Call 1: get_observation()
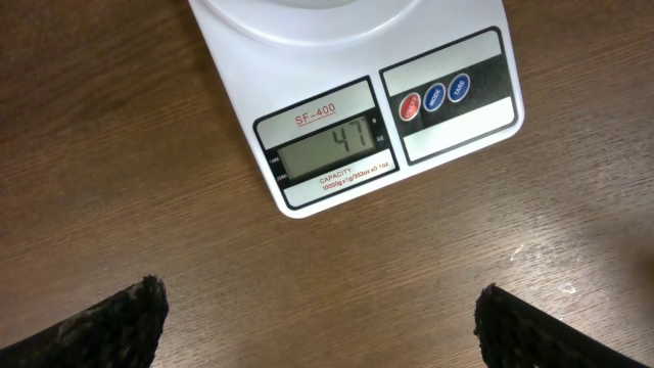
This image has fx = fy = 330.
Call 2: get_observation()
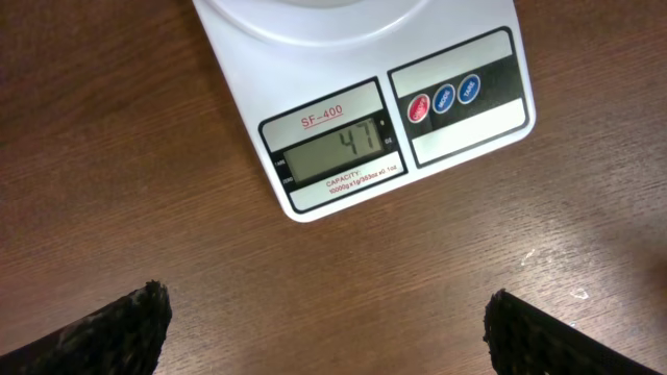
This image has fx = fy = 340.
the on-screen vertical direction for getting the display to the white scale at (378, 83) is up
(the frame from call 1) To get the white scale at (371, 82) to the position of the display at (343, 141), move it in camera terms 15 mm to the left, 31 mm down and 7 mm forward.
